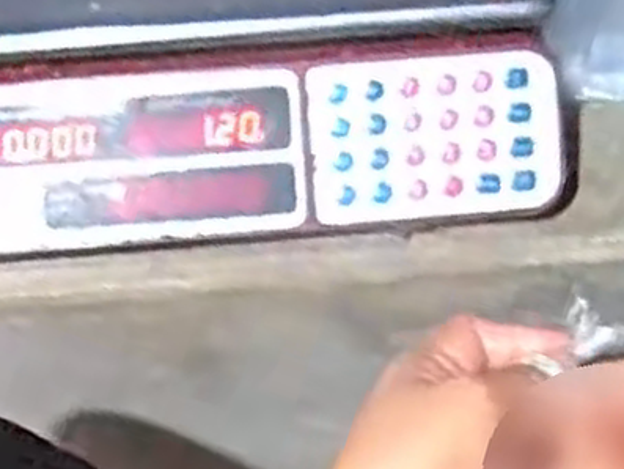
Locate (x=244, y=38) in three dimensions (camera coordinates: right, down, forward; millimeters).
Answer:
(-35, -103, 597)

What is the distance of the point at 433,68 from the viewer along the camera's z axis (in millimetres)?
595

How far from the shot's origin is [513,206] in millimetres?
603

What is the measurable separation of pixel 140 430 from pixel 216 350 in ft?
0.33

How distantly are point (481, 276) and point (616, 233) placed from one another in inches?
3.12

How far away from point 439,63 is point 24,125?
0.22 meters

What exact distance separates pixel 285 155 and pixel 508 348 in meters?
0.23

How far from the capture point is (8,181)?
60.0cm

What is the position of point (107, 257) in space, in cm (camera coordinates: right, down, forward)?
(-11.2, 1.2, 62.4)

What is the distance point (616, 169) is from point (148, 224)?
0.27 meters

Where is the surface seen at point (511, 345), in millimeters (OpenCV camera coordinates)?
(71, 39, 404)

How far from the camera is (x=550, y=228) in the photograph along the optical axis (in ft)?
2.08

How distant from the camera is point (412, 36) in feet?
1.95

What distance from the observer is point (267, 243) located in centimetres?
62.2

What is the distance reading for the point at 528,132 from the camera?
1.958 feet

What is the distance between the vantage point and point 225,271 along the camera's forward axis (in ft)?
2.05

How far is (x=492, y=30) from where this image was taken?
0.59 metres
